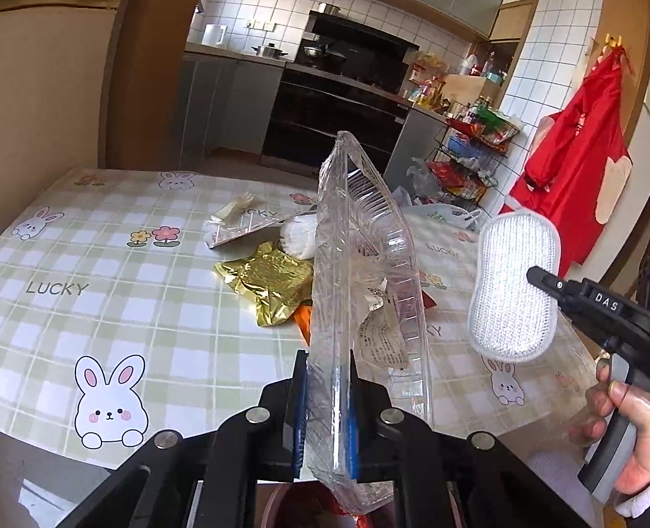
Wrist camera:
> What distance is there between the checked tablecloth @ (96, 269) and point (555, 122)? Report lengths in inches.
53.9 inches
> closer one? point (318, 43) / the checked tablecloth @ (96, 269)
The checked tablecloth @ (96, 269)
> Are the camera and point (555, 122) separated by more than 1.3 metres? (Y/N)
N
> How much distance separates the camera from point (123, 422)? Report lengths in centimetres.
18.1 centimetres
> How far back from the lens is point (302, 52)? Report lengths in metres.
1.957 metres
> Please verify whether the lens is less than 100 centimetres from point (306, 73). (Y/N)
N
